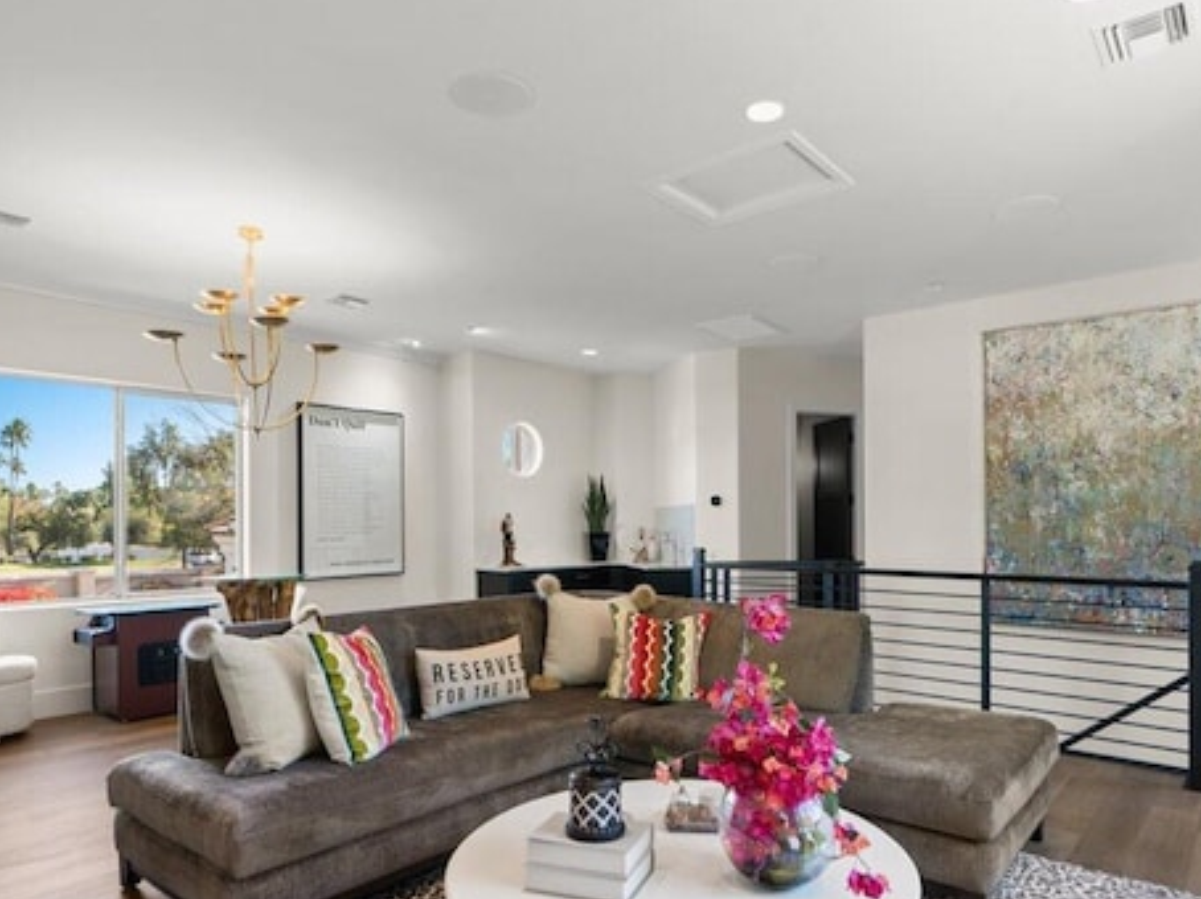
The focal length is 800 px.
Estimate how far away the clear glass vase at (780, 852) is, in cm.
182.3
